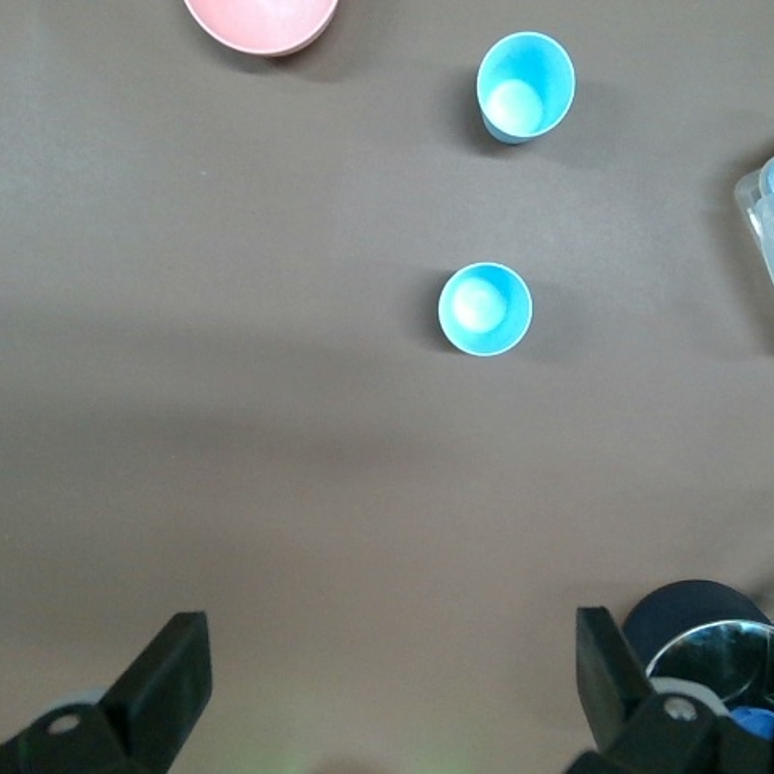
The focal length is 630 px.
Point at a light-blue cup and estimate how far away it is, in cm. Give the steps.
Position in the image: (526, 73)
Opposite edges: (478, 87), (574, 87)
Size in the image = 574 − 478 = 96 px
Physical size ≈ 8.0 cm
Distance from the camera = focal length × physical size ÷ size in the image = 630 × 8.0 ÷ 96 = 52.5 cm
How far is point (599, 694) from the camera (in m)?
0.13
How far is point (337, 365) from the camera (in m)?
0.60
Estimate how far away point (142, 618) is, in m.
0.66
